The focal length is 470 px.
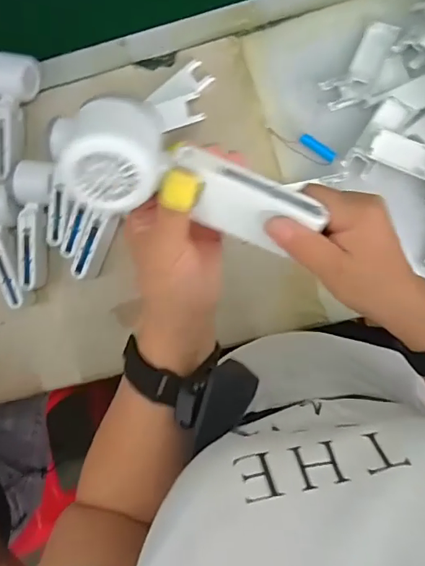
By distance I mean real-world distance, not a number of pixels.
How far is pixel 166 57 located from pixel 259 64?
0.414 ft

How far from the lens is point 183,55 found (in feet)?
1.985

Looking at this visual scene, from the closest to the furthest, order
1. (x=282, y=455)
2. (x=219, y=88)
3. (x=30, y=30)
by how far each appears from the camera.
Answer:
(x=282, y=455) < (x=219, y=88) < (x=30, y=30)

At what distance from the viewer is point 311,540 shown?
236mm

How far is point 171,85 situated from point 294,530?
1.727 feet

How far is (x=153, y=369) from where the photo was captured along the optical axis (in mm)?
341

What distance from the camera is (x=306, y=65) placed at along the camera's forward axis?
59.1 cm

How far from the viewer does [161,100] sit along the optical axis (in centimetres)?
59.9

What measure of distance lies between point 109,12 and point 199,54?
103.7cm

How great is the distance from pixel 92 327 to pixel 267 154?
0.337 m

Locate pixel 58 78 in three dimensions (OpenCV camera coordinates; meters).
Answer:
(-0.212, -0.282, 0.615)

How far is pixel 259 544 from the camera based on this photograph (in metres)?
0.240

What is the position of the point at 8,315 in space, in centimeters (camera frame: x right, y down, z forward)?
(-27.2, 4.2, 63.4)

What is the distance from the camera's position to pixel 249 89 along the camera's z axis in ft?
1.986

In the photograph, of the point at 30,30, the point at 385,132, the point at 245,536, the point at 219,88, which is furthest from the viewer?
the point at 30,30

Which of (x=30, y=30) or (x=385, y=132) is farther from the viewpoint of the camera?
(x=30, y=30)

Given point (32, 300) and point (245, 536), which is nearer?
point (245, 536)

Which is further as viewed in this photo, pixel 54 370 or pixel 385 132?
pixel 54 370

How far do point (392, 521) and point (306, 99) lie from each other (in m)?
0.502

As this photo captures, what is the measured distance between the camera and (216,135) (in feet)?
2.004

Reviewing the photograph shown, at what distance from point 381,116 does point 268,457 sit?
18.05 inches

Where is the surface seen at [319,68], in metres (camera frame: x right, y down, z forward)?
(0.140, -0.279, 0.587)

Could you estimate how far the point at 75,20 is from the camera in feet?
4.604
